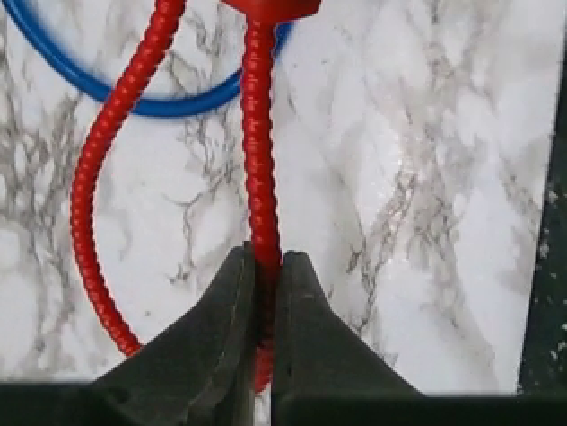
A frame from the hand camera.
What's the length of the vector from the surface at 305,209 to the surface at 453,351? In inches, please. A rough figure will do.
5 inches
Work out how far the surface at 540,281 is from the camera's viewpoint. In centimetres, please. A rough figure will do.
39 centimetres
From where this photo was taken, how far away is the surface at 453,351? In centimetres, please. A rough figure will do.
41 centimetres
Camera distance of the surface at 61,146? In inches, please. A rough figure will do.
18 inches
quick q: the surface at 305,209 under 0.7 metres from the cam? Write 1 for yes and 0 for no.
1
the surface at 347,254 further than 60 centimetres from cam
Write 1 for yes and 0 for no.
0
